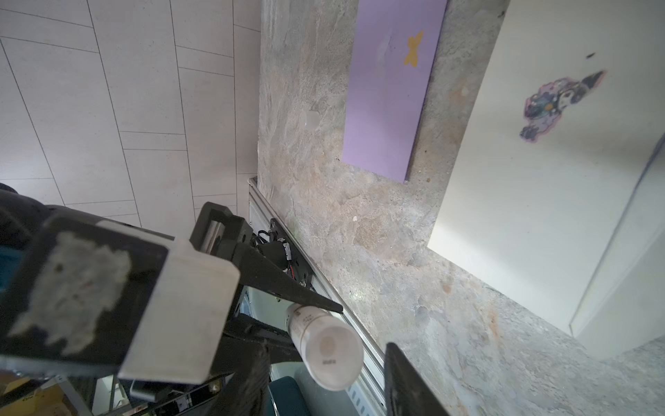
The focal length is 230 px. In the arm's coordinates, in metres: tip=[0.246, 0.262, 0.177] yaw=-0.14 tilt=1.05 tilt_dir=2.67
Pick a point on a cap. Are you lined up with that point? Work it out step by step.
Cap: at (333, 354)
Going straight down, the gripper lands at: (329, 352)
Gap right in the picture: about -0.002 m
Gap up in the picture: about -0.002 m
Picture right, in the arm's axes = (cos(yaw), sin(yaw)) = (cos(-0.14), sin(-0.14)) = (0.990, -0.140)
Picture up, in the arm's axes = (-sin(yaw), cos(yaw)) = (0.140, 0.990)
Move = gap right * picture right + gap up * picture up = -0.002 * (0.990, -0.140) + (-0.002) * (0.140, 0.990) = (-0.002, -0.002) m
Target = tip + move = (0.246, 0.262) + (-0.002, -0.002) = (0.244, 0.260) m
Distance to move = sqrt((-0.002)^2 + (-0.002)^2) = 0.003 m
Lined up (within 0.02 m)? 0.003 < 0.02, so yes
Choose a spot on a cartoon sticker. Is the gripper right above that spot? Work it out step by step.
Cartoon sticker: at (554, 104)
Going straight down, the gripper lands at: (329, 352)
Gap right in the picture: about 0.016 m
Gap up in the picture: about 0.108 m
Picture right, in the arm's axes = (cos(yaw), sin(yaw)) = (cos(-0.14), sin(-0.14)) = (0.990, -0.140)
Picture up, in the arm's axes = (-sin(yaw), cos(yaw)) = (0.140, 0.990)
Move = gap right * picture right + gap up * picture up = 0.016 * (0.990, -0.140) + 0.108 * (0.140, 0.990) = (0.031, 0.105) m
Target = tip + move = (0.246, 0.262) + (0.031, 0.105) = (0.277, 0.367) m
Distance to move = sqrt(0.031^2 + 0.105^2) = 0.109 m
Lined up (within 0.02 m)? 0.109 >= 0.02, so no
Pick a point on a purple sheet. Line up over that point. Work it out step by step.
Purple sheet: at (392, 90)
Going straight down, the gripper lands at: (329, 352)
Gap right in the picture: about -0.108 m (measured parallel to the ground, though from here the point appears right of the landing spot)
Gap up in the picture: about 0.148 m
Picture right, in the arm's axes = (cos(yaw), sin(yaw)) = (cos(-0.14), sin(-0.14)) = (0.990, -0.140)
Picture up, in the arm's axes = (-sin(yaw), cos(yaw)) = (0.140, 0.990)
Move = gap right * picture right + gap up * picture up = -0.108 * (0.990, -0.140) + 0.148 * (0.140, 0.990) = (-0.086, 0.162) m
Target = tip + move = (0.246, 0.262) + (-0.086, 0.162) = (0.160, 0.424) m
Distance to move = sqrt((-0.086)^2 + 0.162^2) = 0.183 m
Lined up before moving (within 0.02 m)? 0.183 >= 0.02, so no
